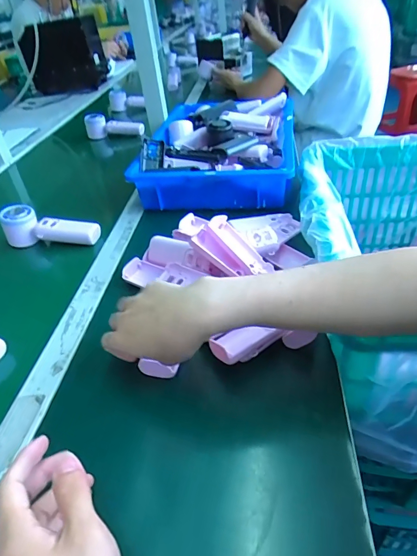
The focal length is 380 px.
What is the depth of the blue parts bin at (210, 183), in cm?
79.4
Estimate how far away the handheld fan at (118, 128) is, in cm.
108.7
